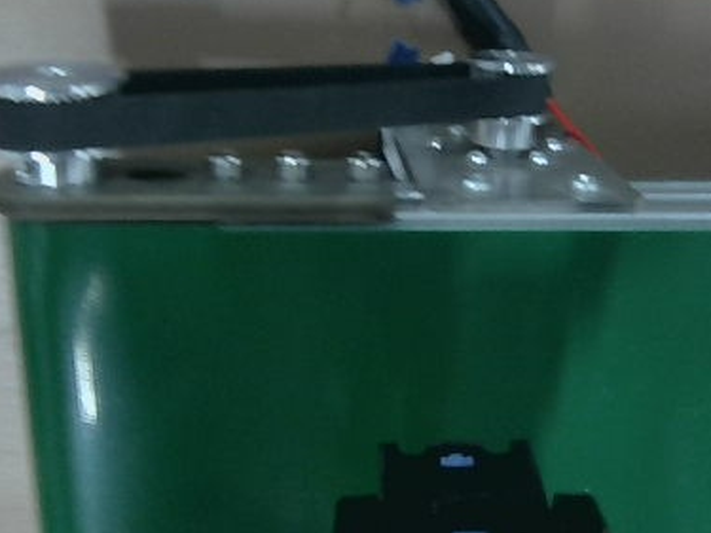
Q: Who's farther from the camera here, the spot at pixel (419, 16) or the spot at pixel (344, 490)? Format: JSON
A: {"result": "spot at pixel (419, 16)"}
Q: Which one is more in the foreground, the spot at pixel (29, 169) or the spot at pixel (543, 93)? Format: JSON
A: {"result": "spot at pixel (29, 169)"}
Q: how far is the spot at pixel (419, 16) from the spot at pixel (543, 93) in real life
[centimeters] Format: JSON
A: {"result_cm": 4.7}
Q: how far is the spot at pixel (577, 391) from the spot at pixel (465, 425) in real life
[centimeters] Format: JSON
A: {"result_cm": 2.5}
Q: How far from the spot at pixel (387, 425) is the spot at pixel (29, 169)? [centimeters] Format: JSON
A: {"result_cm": 8.9}
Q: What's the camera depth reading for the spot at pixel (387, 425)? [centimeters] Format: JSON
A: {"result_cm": 18.9}
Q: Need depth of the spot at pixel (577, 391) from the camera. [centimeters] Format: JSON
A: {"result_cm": 19.0}
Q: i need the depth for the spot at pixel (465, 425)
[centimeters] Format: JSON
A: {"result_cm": 19.1}
